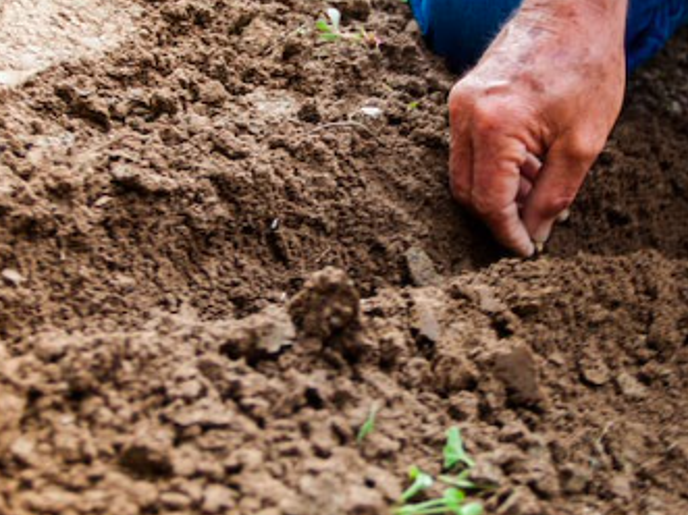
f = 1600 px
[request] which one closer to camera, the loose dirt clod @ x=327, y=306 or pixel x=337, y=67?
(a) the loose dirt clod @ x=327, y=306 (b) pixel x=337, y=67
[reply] a
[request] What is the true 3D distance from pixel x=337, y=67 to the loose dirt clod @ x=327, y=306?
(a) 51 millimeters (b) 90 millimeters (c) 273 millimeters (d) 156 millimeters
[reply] c
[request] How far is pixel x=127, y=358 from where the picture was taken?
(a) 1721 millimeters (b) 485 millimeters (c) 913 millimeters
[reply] c
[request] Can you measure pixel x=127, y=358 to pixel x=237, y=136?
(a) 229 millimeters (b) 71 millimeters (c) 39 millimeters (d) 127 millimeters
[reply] a
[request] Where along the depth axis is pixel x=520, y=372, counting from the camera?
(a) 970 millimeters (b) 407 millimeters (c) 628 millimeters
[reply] a
